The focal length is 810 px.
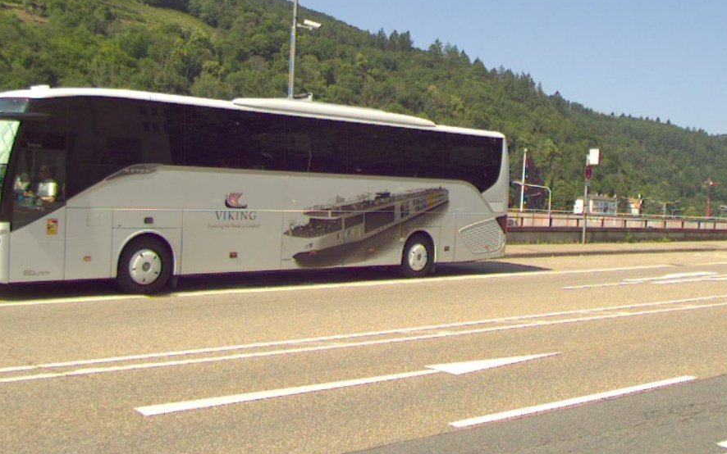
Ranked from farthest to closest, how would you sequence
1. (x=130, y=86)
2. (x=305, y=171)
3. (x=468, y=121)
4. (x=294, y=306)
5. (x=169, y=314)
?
(x=468, y=121) > (x=305, y=171) > (x=130, y=86) > (x=294, y=306) > (x=169, y=314)

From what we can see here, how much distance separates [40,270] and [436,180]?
947cm

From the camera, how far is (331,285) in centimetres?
1524

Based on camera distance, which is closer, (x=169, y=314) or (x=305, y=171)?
(x=169, y=314)

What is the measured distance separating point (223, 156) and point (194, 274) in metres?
2.45

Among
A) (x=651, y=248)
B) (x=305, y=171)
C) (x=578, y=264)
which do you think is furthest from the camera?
(x=651, y=248)

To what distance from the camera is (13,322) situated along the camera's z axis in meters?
9.79

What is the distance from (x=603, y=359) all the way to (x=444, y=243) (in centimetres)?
1153

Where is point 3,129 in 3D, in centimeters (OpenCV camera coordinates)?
(-595, -154, 1320)

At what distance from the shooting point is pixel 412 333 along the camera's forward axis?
9538 millimetres

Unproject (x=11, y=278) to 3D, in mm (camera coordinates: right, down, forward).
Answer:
(-6305, 872, 14350)

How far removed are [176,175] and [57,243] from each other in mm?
2407

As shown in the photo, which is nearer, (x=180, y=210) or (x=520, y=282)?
(x=180, y=210)

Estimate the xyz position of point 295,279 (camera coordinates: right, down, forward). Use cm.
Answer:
(-135, 101, 1612)

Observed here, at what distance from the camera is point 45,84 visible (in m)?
13.0

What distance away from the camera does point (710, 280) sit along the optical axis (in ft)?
57.5

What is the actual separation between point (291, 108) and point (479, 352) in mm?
9052

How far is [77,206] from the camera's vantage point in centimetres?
1340

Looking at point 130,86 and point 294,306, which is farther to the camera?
point 130,86

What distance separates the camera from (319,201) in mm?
16858

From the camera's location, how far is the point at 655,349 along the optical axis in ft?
28.9

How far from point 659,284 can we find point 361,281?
5.97 metres

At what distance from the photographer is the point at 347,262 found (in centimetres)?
1966
